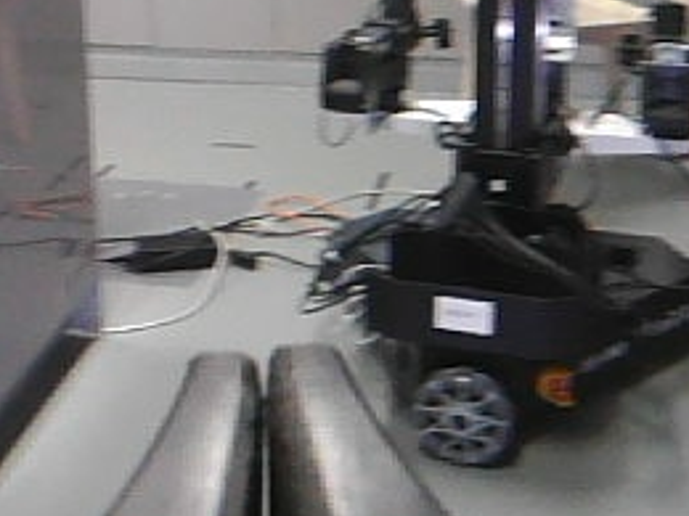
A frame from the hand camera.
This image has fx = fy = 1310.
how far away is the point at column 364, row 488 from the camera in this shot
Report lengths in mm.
around 92 millimetres
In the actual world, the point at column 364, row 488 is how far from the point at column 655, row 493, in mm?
around 1927 millimetres
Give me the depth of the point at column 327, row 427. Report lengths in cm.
around 10.1 centimetres
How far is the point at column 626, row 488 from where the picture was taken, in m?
around 1.958 metres
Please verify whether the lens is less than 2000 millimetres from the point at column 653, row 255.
no
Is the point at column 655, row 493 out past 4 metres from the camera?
no
